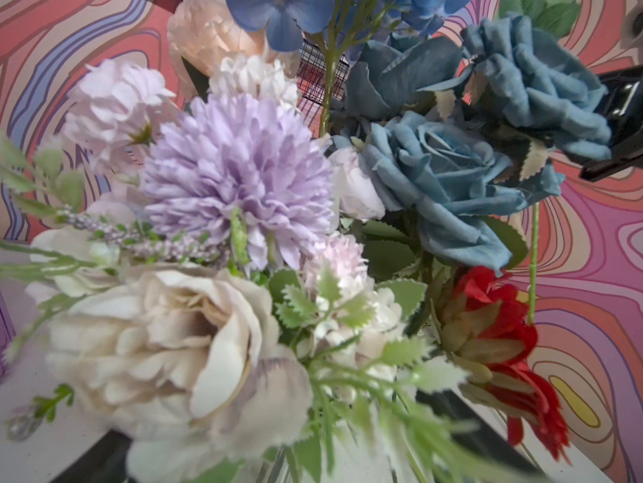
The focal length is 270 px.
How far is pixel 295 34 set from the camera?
14.7 centimetres

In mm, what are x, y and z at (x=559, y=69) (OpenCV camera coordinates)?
(112, -76, 137)

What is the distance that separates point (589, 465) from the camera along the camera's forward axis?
51.9cm

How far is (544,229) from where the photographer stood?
66.6 centimetres

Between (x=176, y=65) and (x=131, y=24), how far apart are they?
0.41 m

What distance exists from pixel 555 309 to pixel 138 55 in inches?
37.48

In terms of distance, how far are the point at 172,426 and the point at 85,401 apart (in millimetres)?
19

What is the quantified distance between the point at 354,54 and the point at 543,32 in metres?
0.10

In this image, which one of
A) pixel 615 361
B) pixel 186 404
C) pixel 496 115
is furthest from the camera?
pixel 615 361

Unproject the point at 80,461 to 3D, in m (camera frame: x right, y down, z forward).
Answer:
(-0.054, 0.046, 0.057)

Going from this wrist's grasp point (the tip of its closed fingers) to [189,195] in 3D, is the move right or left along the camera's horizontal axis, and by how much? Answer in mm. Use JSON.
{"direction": "left", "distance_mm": 29}

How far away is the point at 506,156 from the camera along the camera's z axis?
15.2 centimetres

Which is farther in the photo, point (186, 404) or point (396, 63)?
point (396, 63)

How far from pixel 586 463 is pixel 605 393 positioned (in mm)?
130

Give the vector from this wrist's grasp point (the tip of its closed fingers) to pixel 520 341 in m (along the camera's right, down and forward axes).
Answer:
(0.092, -0.009, 0.028)

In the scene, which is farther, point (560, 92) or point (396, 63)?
point (396, 63)

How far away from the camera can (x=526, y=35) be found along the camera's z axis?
13.9 centimetres

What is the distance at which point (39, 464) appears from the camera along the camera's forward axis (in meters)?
0.23

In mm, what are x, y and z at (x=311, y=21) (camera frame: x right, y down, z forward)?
(-6, -110, 143)

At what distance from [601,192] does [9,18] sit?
3.474 feet

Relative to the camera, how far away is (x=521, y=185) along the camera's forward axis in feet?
0.51

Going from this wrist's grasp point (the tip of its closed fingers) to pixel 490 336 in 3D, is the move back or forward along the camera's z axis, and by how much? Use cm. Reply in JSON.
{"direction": "forward", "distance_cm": 3.4}

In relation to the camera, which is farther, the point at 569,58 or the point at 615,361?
the point at 615,361

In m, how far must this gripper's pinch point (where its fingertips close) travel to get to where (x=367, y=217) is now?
0.09

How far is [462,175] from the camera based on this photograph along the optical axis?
137 mm

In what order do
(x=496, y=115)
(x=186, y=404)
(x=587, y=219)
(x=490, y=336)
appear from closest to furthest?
1. (x=186, y=404)
2. (x=490, y=336)
3. (x=496, y=115)
4. (x=587, y=219)

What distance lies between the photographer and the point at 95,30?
39.2cm
